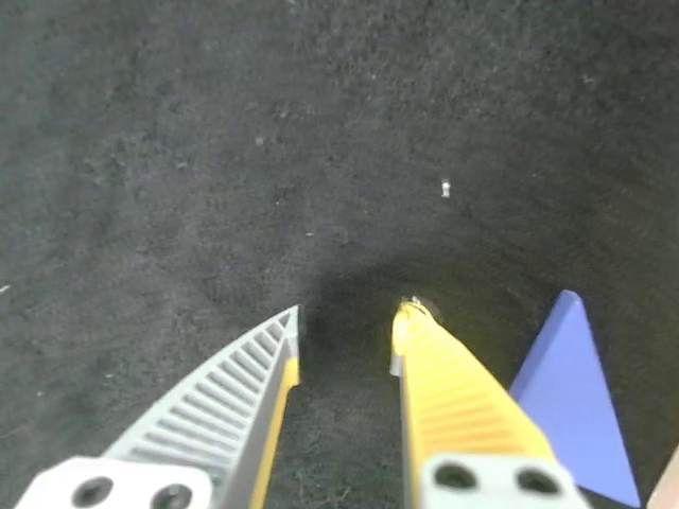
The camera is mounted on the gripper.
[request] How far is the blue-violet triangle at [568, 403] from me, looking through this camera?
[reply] Approximately 13.1 centimeters
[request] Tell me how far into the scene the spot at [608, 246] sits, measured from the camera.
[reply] Approximately 12.5 centimeters
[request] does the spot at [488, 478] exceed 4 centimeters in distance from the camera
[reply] Yes
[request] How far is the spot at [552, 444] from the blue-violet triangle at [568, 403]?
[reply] Approximately 1.2 centimeters
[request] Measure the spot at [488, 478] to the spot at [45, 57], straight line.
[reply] Approximately 12.9 centimeters
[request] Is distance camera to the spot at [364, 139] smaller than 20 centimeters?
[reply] Yes
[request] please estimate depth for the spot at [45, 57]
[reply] Approximately 11.6 centimeters
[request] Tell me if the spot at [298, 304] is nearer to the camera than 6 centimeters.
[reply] No
